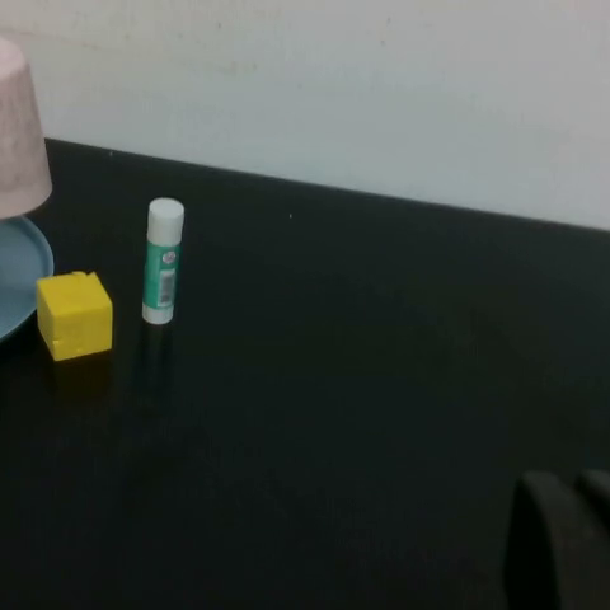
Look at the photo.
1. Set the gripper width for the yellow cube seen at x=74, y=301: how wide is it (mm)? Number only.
38
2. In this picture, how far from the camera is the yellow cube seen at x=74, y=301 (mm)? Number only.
372
